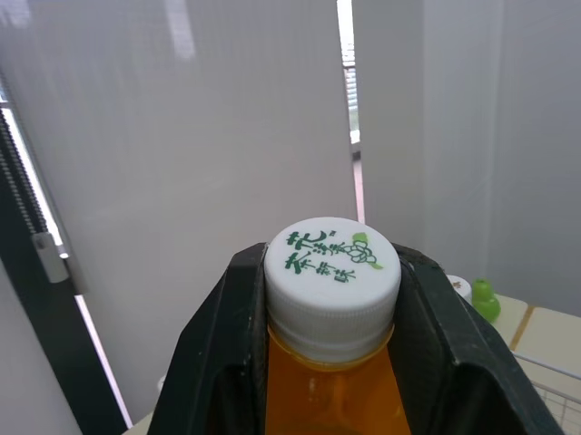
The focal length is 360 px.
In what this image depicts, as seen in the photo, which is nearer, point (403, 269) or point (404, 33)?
point (403, 269)

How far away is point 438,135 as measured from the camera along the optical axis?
90.3cm

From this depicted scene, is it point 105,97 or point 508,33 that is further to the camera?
point 508,33

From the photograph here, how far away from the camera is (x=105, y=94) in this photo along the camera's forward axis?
1.836ft

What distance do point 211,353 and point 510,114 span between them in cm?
96.3

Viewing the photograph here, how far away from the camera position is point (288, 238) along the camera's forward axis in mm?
87

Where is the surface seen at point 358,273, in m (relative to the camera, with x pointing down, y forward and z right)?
(0.012, 0.076, 0.014)

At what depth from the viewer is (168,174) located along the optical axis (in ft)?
2.19

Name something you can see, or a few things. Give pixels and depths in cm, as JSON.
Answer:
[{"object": "white cap", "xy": [333, 264], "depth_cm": 7.9}]

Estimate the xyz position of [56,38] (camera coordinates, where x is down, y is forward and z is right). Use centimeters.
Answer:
(-25.8, 50.6, -33.5)

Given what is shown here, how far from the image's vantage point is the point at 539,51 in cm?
77.6

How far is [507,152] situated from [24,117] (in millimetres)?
954

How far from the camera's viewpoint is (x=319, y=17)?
859mm

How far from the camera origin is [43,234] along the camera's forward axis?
1.724 feet

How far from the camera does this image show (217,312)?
0.07 m

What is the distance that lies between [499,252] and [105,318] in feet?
3.03

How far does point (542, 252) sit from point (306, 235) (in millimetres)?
990
